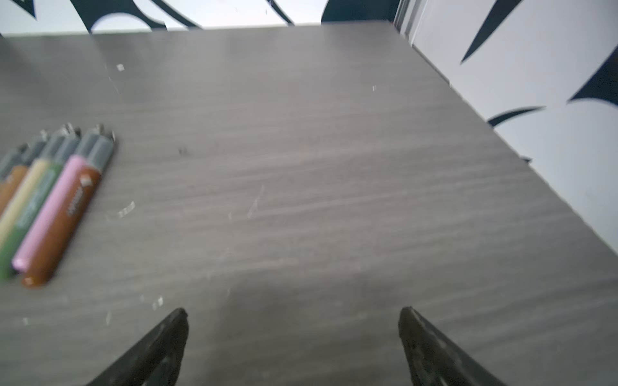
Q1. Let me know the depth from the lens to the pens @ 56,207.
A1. Somewhere near 5.7 inches.

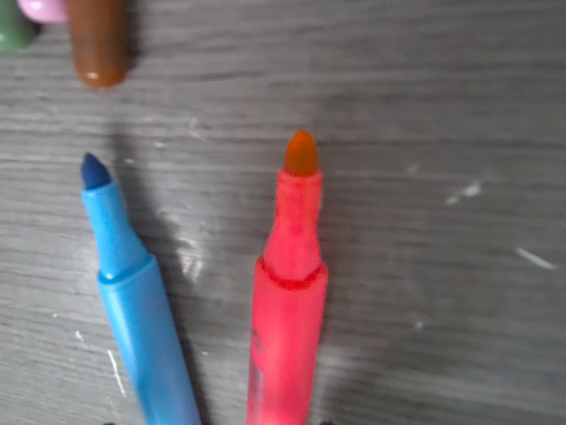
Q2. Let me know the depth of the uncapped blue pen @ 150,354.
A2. Somewhere near 3.4 inches.

